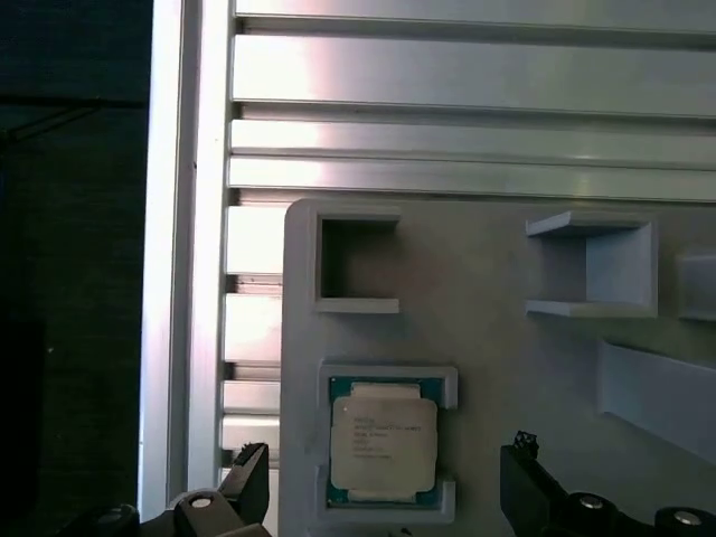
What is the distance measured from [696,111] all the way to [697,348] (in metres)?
0.11

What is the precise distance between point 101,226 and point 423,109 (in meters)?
1.05

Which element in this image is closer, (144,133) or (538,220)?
(538,220)

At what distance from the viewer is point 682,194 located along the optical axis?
0.20 m

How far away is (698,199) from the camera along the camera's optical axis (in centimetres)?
20.4

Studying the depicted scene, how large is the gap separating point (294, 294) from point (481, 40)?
14.7cm

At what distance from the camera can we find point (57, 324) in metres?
1.04

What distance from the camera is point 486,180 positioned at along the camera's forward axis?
20.4cm

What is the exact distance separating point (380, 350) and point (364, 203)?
2.64 inches

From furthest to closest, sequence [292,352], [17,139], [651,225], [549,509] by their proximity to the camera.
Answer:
[17,139] > [292,352] > [651,225] > [549,509]

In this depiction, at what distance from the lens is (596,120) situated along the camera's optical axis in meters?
0.20

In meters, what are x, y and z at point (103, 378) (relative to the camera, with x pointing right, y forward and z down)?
(-0.595, 1.034, 0.245)

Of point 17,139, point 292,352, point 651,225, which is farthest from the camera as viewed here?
point 17,139

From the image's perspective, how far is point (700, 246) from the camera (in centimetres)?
20.0

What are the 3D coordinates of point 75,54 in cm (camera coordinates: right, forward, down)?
(-67.4, 105.0, -52.8)

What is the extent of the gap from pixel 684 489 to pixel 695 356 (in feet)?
0.20

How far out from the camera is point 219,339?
0.666 ft

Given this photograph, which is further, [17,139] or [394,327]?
[17,139]

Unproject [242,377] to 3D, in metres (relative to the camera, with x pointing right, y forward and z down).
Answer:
(-0.053, 0.205, 0.048)

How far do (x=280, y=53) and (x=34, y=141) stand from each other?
1137mm

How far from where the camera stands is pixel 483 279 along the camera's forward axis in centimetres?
19.7

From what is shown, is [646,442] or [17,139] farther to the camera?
[17,139]

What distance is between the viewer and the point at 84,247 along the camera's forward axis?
3.418 feet
